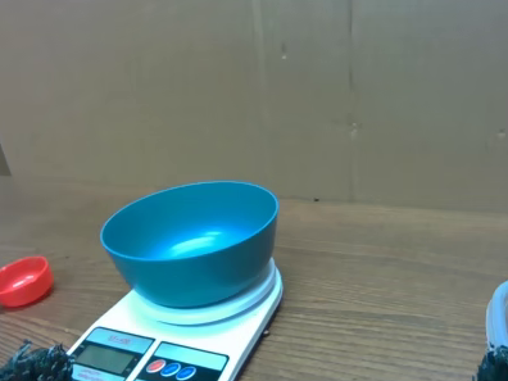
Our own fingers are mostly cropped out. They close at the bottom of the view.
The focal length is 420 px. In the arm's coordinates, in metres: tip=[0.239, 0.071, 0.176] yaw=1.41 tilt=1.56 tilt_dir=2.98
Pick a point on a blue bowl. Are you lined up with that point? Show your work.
Blue bowl: at (186, 240)
Going straight down, the gripper lands: below the picture
Gap right in the picture ≈ -0.113 m
Gap up in the picture ≈ 0.343 m
Picture right, in the arm's axes = (cos(yaw), sin(yaw)) = (cos(1.41), sin(1.41)) = (0.160, 0.987)
Picture up, in the arm's axes = (-sin(yaw), cos(yaw)) = (-0.987, 0.160)
Move = gap right · picture right + gap up · picture up = -0.113 · (0.160, 0.987) + 0.343 · (-0.987, 0.160) = (-0.357, -0.057) m
Goal = tip + move = (0.239, 0.071) + (-0.357, -0.057) = (-0.118, 0.014) m
Length of the move = √((-0.357)² + (-0.057)²) = 0.362 m
Lined up (within 0.02 m)? 0.362 ≥ 0.02, so no
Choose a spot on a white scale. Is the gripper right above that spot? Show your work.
White scale: at (160, 355)
Going straight down, the gripper lands: below the picture
Gap right in the picture ≈ -0.110 m
Gap up in the picture ≈ 0.194 m
Picture right, in the arm's axes = (cos(yaw), sin(yaw)) = (cos(1.41), sin(1.41)) = (0.160, 0.987)
Picture up, in the arm's axes = (-sin(yaw), cos(yaw)) = (-0.987, 0.160)
Move = gap right · picture right + gap up · picture up = -0.110 · (0.160, 0.987) + 0.194 · (-0.987, 0.160) = (-0.209, -0.078) m
Goal = tip + move = (0.239, 0.071) + (-0.209, -0.078) = (0.030, -0.007) m
Length of the move = √((-0.209)² + (-0.078)²) = 0.223 m
Lined up (within 0.02 m)? 0.223 ≥ 0.02, so no
